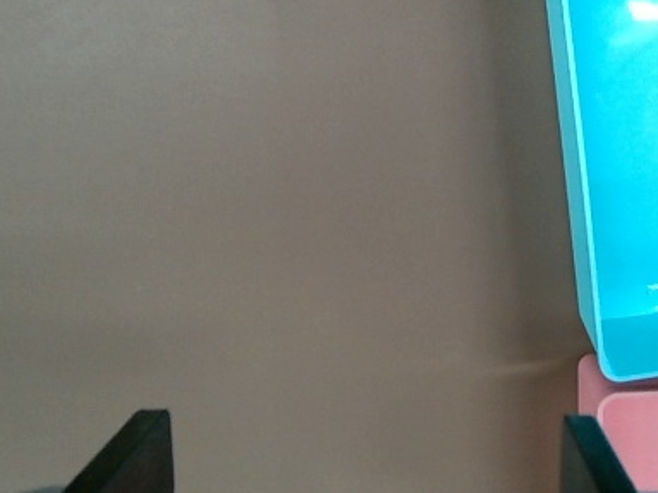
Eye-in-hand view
pixel <408, 358> ↔ the blue bin at <571, 153> distance (metres): 0.224
closer to camera (pixel <30, 450> vs the blue bin at <571, 153>): blue bin at <571, 153>
measured depth of pixel <433, 196> (metres): 0.546
pixel <86, 182> z distance from camera (metres): 0.582
lens-to-pixel <408, 358> distance (metres): 0.576
pixel <267, 122> range from camera (metres): 0.552
pixel <186, 126> depth (from camera) (metres): 0.562
